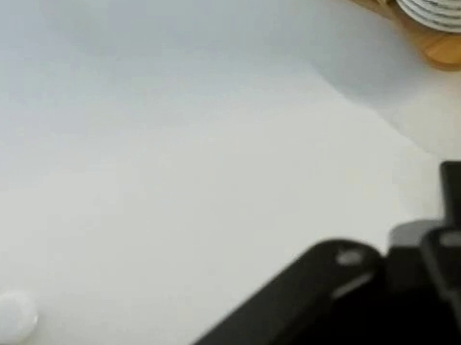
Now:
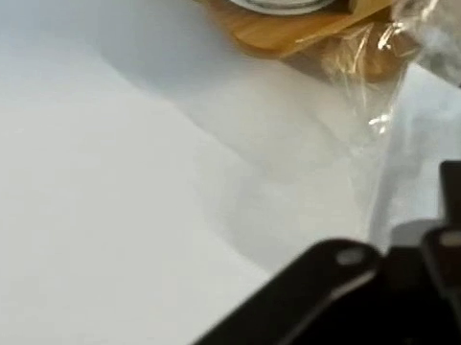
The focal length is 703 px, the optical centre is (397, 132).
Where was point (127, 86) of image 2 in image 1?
[340, 98]
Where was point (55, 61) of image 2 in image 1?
[284, 80]
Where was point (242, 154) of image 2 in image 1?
[434, 154]
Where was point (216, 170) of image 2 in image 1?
[413, 168]
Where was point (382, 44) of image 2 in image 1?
out of view
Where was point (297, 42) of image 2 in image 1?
out of view
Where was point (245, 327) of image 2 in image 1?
on the gripper
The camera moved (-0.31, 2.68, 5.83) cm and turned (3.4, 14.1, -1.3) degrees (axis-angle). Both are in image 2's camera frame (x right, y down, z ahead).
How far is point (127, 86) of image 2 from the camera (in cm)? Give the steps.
Same point in image 1: (340, 98)
Lens distortion: small
Corrected for the turn = (340, 98) rotated by (-3.4, -14.1, 1.3) degrees = (159, 136)
Parallax in y = 136 - 86 = 50 px
Pixels from centre = 136 - 132 = 4 px
Depth = (focal length × move down - pixels from centre × move ahead) / parallax = (703 × 2.68 - 4 × 5.83) / 50 = (1884.04 - 23.32) / 50 = 1860.72 / 50 = 37.2 cm
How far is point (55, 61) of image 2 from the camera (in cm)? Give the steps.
Same point in image 1: (284, 80)
Lens distortion: small
Corrected for the turn = (284, 80) rotated by (-3.4, -14.1, 1.3) degrees = (97, 115)
Parallax in y = 115 - 61 = 54 px
Pixels from centre = 115 - 132 = -17 px
Depth = (focal length × move down - pixels from centre × move ahead) / parallax = (703 × 2.68 - (-17) × 5.83) / 54 = (1884.04 - (-99.11)) / 54 = 1983.15 / 54 = 36.7 cm
